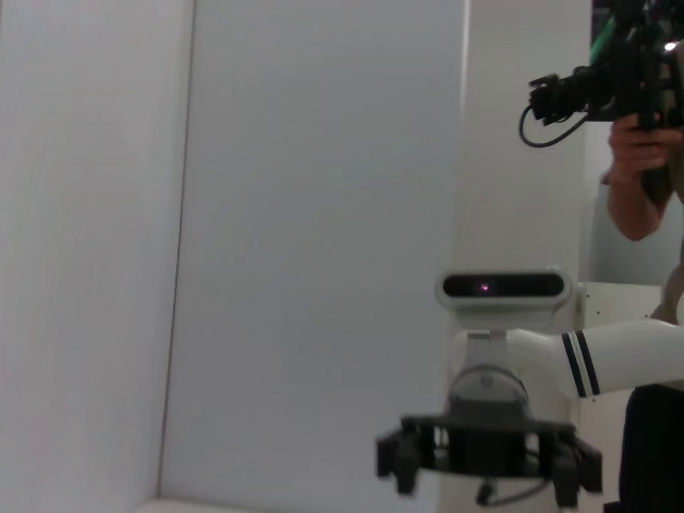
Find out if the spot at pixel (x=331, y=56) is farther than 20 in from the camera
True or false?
true
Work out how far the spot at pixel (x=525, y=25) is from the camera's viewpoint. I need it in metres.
1.785 m
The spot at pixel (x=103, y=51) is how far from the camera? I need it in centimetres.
73.7 cm
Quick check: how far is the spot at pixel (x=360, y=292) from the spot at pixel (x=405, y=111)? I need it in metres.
0.254 m
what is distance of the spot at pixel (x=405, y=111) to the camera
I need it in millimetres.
889 mm
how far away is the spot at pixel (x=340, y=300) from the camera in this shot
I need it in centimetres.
87.5 cm
